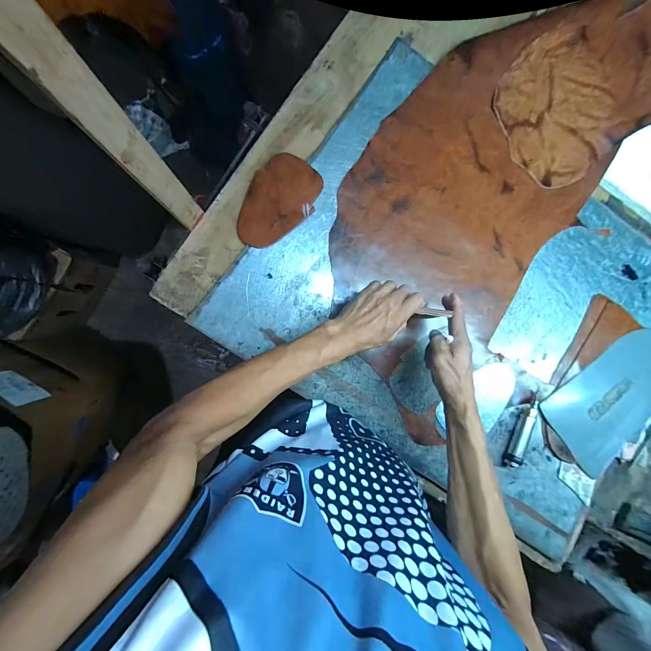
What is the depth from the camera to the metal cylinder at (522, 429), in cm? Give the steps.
Edge pixels: (535, 400), (512, 467)
True span parallel to the image plane: about 12.5 cm
Span in pixels = sqrt((535 - 512)^2 + (467 - 400)^2) = 71 px
Focal length: about 300 px
Distance from the camera = focal length * true span / span in pixels = 300 * 12.5 / 71 = 52.8 cm
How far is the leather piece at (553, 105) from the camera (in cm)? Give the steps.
Edge pixels: (557, 25), (557, 189)
True span parallel to the image plane: about 30.2 cm
Span in pixels = 189 - 25 = 164 px
Distance from the camera = focal length * true span / span in pixels = 300 * 30.2 / 164 = 55.2 cm
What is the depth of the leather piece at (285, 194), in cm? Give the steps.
Edge pixels: (296, 156), (257, 248)
True span parallel to the image plane: about 16.5 cm
Span in pixels = sqrt((296 - 257)^2 + (248 - 156)^2) = 100 px
Distance from the camera = focal length * true span / span in pixels = 300 * 16.5 / 100 = 49.5 cm
